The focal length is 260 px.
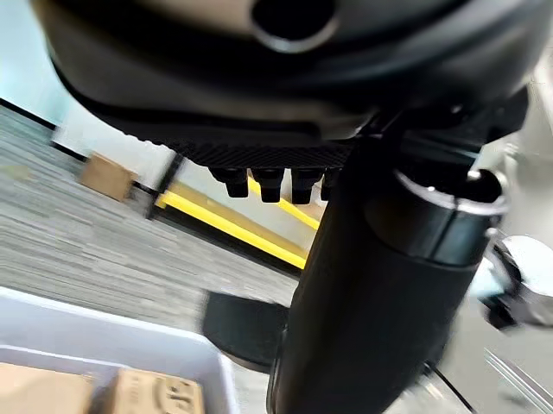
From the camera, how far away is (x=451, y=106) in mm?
51

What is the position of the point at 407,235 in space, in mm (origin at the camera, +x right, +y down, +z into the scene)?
(24, 4, 54)

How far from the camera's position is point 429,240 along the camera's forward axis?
5.4cm

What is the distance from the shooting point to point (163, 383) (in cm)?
44.1

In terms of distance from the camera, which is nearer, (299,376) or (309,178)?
(299,376)

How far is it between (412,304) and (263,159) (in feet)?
0.19

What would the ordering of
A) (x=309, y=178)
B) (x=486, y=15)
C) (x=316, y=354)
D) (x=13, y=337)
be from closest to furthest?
(x=486, y=15) → (x=316, y=354) → (x=309, y=178) → (x=13, y=337)

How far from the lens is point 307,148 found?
0.237 ft

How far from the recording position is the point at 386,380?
71mm

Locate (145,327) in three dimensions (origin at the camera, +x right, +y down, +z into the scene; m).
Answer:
(-0.260, 0.202, 0.482)

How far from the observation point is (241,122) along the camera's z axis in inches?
2.23

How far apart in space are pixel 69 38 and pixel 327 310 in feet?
0.24

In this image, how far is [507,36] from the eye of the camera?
1.57 inches

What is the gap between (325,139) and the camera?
61mm

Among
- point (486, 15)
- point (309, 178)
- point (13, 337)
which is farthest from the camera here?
point (13, 337)

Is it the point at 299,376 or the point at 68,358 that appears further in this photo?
the point at 68,358

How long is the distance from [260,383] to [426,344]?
1.27 meters

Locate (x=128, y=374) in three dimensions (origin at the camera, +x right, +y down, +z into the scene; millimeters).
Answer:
(-253, 250, 418)

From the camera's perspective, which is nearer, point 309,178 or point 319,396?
point 319,396

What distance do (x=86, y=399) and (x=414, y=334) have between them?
0.52m

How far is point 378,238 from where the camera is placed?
56 mm

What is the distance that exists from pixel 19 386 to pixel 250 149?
502 millimetres
